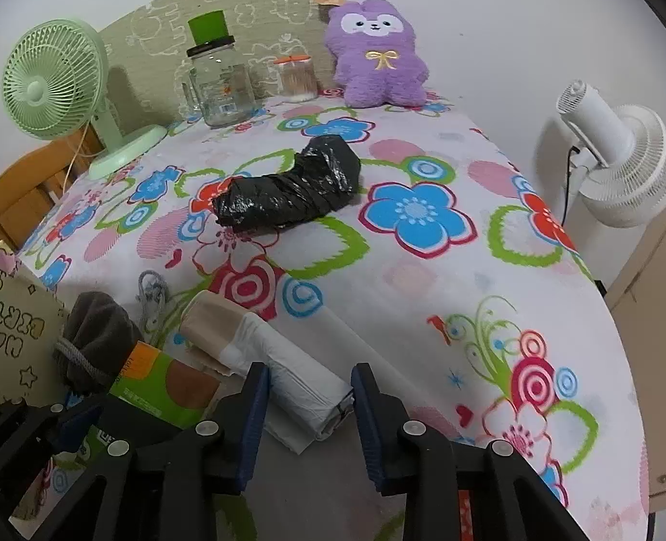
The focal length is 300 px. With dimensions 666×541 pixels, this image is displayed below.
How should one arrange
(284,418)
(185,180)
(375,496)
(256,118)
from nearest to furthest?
(375,496) → (284,418) → (185,180) → (256,118)

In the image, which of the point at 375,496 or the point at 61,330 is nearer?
the point at 375,496

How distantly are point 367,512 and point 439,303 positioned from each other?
0.342ft

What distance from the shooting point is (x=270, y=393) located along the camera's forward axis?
0.358 ft

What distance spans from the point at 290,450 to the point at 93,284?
21.1 cm

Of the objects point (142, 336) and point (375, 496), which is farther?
point (142, 336)

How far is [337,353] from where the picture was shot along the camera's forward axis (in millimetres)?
133

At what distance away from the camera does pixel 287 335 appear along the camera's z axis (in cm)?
14.2

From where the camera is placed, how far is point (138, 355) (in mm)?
108

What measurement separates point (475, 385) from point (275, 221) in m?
0.148

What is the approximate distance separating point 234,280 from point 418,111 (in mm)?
329

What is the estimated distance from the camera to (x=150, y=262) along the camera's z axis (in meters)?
0.194

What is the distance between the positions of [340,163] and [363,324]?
110mm

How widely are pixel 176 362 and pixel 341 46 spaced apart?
433 millimetres

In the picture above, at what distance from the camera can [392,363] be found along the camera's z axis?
12.7cm

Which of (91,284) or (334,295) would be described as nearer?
(334,295)

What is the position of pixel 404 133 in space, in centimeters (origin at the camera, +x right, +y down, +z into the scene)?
(7.8, -14.8, 29.1)

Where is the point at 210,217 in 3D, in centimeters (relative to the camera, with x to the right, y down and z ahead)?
(-9.6, -4.3, 21.9)

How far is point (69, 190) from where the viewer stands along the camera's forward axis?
388mm

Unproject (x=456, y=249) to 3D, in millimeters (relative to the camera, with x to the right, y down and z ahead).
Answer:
(75, -14, 170)

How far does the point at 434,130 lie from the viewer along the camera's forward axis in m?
0.298

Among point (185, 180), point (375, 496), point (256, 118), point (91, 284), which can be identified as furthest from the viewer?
point (256, 118)

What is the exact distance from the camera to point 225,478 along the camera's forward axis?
2.23 inches
